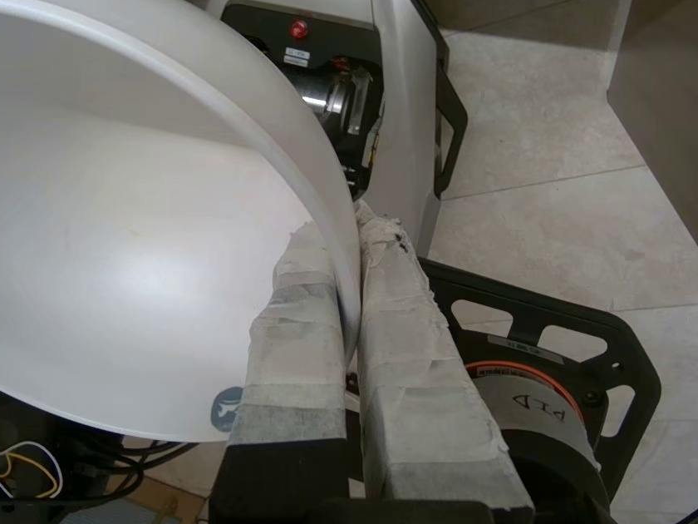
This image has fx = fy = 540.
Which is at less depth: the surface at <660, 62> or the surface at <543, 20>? the surface at <660, 62>
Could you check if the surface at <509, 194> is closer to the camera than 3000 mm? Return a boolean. true
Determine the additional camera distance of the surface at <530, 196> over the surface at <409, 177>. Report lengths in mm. about 238 mm
